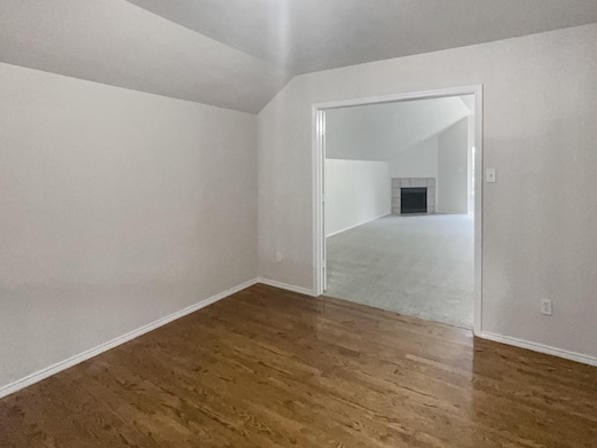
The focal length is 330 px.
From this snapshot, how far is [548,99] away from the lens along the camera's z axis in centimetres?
223

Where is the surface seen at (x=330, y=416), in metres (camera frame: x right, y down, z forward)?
(0.18, 1.06, 1.83)

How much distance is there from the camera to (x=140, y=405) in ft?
6.56

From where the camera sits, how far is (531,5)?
190 centimetres

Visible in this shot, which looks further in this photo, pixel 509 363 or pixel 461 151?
pixel 461 151

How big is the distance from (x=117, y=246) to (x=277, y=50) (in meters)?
2.06

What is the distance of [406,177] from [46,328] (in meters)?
9.29

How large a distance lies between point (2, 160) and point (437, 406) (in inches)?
115

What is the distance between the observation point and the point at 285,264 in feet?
12.7

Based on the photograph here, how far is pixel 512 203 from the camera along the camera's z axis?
2.43 metres

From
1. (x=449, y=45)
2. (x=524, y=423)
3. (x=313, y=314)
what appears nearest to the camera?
(x=524, y=423)

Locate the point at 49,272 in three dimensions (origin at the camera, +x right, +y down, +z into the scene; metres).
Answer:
(-1.66, 0.32, 2.33)

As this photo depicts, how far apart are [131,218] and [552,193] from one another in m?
3.21

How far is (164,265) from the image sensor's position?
3066mm

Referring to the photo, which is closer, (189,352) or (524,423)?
(524,423)

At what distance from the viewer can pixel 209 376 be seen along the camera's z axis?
2252 mm

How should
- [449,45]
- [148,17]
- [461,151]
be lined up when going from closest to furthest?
[148,17]
[449,45]
[461,151]

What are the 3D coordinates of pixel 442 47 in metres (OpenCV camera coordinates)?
(1.15, -1.41, 2.56)

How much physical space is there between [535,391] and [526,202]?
1.27 metres

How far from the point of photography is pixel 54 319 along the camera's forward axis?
2369 millimetres

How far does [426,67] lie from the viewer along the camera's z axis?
107 inches

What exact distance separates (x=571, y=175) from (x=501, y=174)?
1.39 feet
